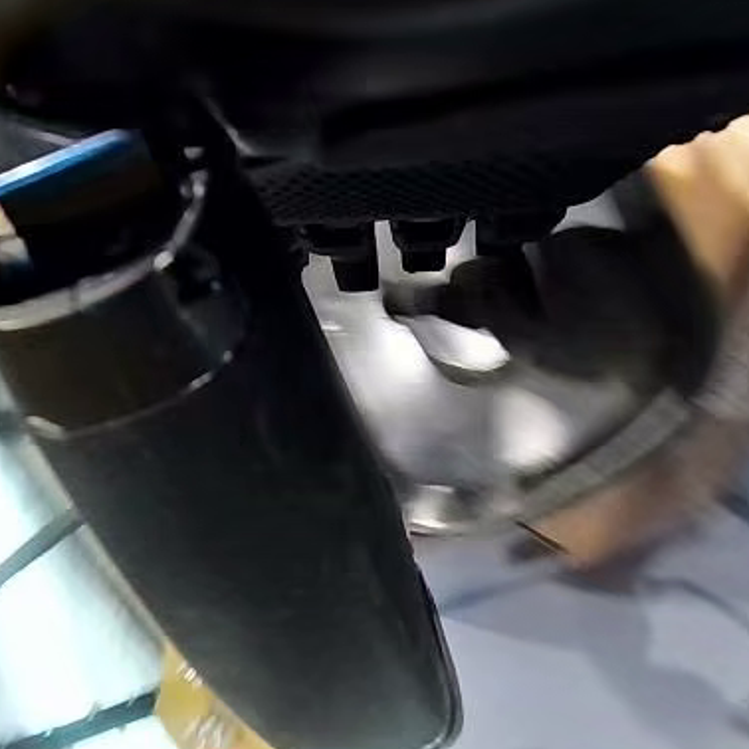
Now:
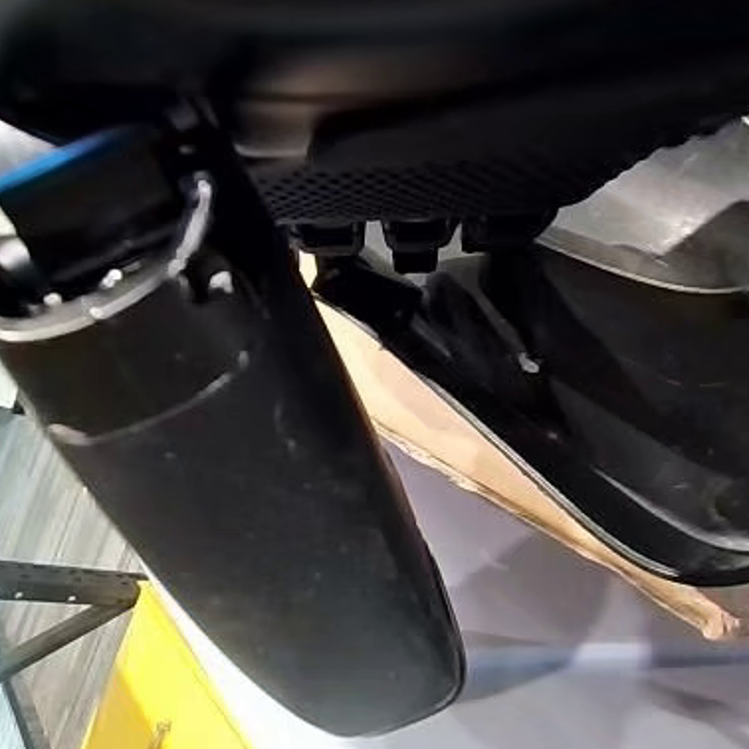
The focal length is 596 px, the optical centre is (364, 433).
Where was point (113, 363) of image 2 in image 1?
on the gripper
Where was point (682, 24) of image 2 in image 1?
on the gripper
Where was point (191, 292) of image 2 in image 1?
on the gripper
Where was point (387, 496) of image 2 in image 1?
on the gripper
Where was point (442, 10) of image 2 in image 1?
on the gripper
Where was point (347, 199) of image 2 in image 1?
on the gripper
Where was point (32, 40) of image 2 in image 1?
on the gripper
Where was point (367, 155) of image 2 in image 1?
on the gripper
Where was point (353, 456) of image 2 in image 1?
on the gripper
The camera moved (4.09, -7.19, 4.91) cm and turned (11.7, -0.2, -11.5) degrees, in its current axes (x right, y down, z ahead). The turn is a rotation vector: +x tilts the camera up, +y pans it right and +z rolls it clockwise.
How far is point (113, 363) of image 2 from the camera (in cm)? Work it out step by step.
Same point in image 1: it moves with the camera, so can't triangulate
Estimated depth ≈ 4.9 cm
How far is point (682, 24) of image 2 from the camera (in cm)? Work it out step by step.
Same point in image 1: it moves with the camera, so can't triangulate
Estimated depth ≈ 4.6 cm
